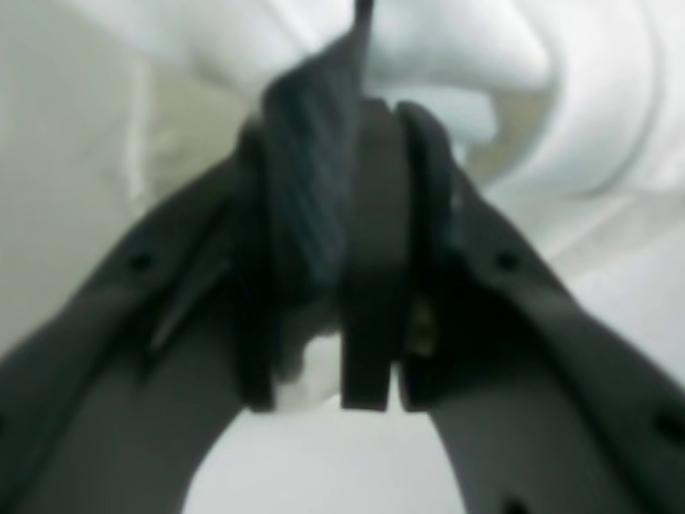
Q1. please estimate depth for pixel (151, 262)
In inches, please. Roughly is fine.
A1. Pixel (151, 262) sits about 3 inches away.

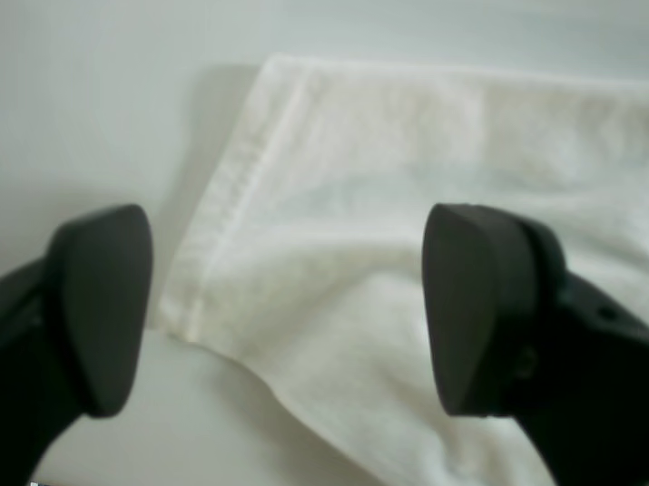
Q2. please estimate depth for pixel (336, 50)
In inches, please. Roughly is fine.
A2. Pixel (336, 50) sits about 8 inches away.

